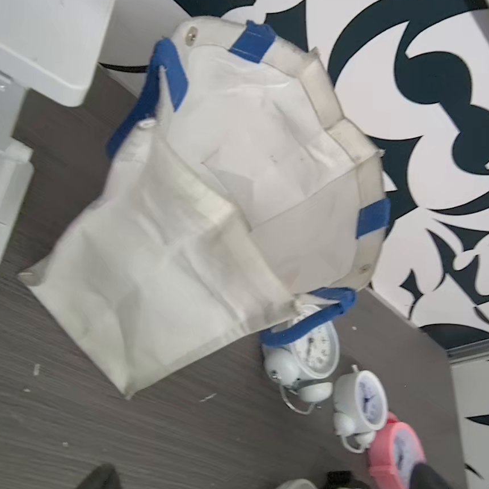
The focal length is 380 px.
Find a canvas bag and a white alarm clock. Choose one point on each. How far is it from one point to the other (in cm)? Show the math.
Canvas bag: at (236, 221), depth ~ 23.7 cm
White alarm clock: at (300, 363), depth ~ 50.9 cm
Gap in the image plane ~ 16.0 cm
Depth gap = 50.9 - 23.7 = 27.2 cm
Total distance = sqrt(gap in the image plane**2 + depth gap**2) = sqrt(16.0**2 + 27.2**2) = 31.6 cm
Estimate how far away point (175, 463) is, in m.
0.40
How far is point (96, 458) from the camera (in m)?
0.35
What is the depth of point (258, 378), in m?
0.52
